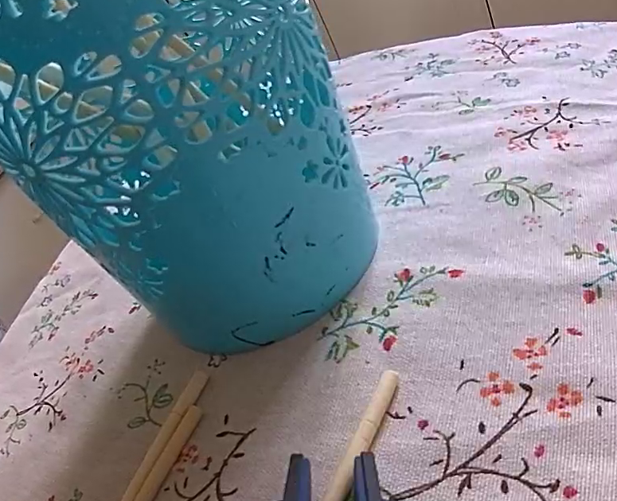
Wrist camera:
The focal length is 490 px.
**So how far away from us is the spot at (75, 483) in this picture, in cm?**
16.0 cm

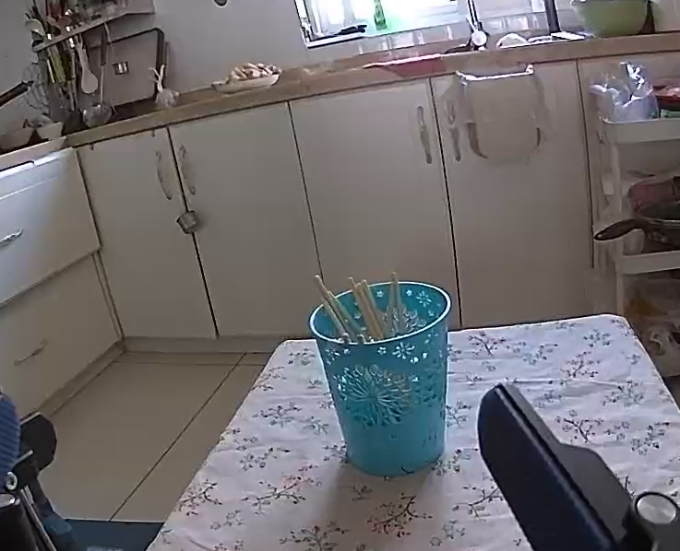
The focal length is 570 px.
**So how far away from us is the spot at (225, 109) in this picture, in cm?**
144.5 cm

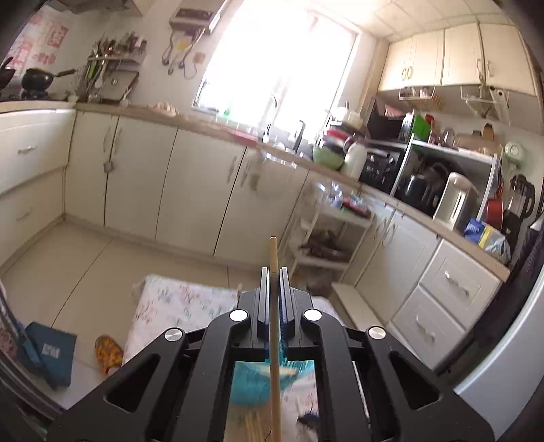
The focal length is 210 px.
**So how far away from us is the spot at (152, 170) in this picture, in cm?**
94.8 cm

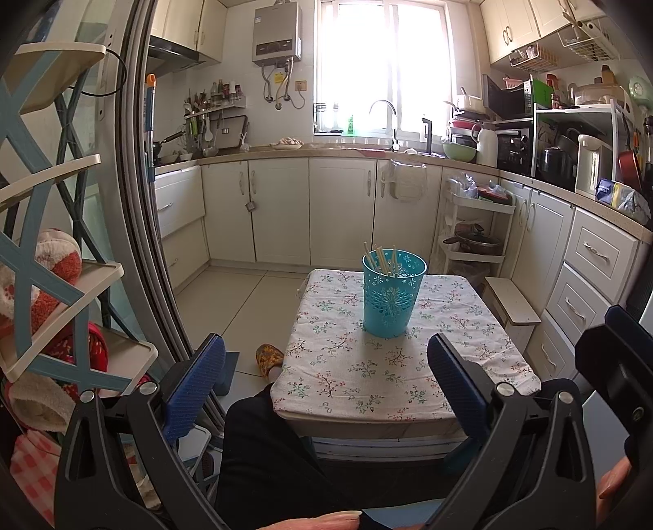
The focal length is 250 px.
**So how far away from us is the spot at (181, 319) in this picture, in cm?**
49.5 cm

